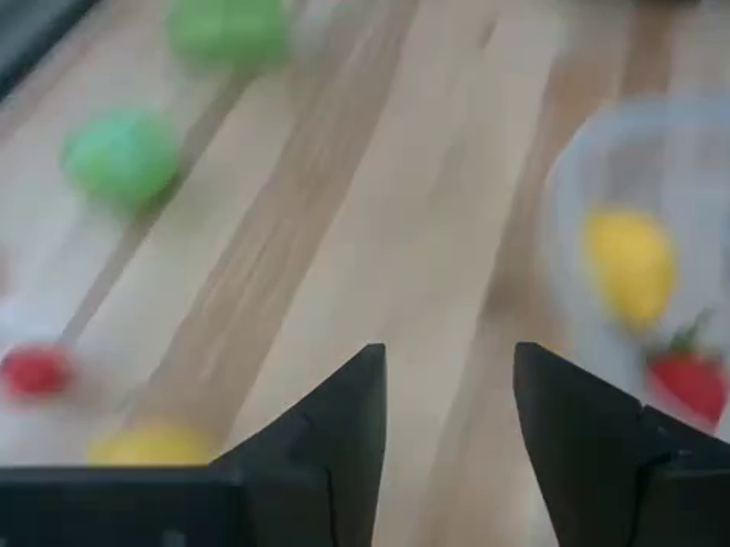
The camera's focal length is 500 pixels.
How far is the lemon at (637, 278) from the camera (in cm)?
21.5
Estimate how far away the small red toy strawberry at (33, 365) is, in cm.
21.2
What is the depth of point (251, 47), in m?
0.30
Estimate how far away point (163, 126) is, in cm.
29.9
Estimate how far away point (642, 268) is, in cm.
19.5
